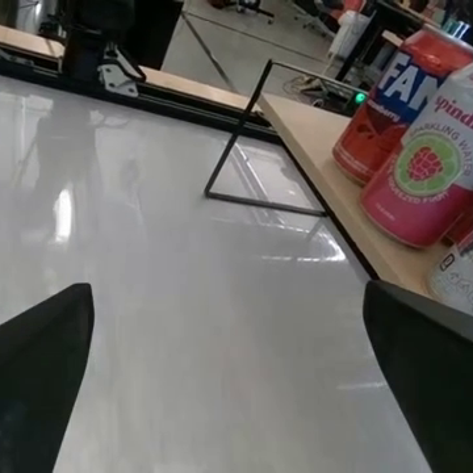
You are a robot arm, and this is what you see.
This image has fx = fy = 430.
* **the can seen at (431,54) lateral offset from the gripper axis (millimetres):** 159 right
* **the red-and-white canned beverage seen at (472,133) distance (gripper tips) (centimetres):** 23.1
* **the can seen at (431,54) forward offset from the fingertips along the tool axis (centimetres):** 23.3
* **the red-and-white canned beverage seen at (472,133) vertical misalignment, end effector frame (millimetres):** 24 up
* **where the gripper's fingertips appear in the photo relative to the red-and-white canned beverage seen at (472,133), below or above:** below
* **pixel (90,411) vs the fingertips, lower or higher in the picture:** lower
